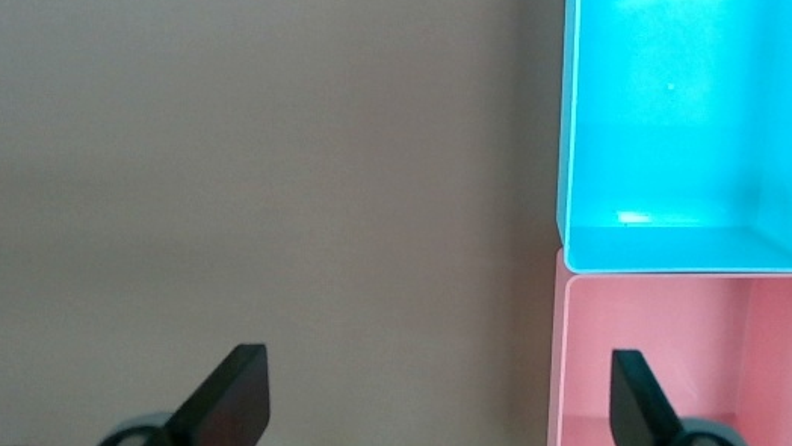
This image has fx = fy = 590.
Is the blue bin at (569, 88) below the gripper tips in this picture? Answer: No.
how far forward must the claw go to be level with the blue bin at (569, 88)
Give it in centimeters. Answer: It's 38.8 centimeters.
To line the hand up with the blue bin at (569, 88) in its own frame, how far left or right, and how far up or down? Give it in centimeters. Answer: You'd move 9.4 centimeters to the right and 7.1 centimeters up.
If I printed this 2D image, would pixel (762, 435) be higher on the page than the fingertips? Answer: No.
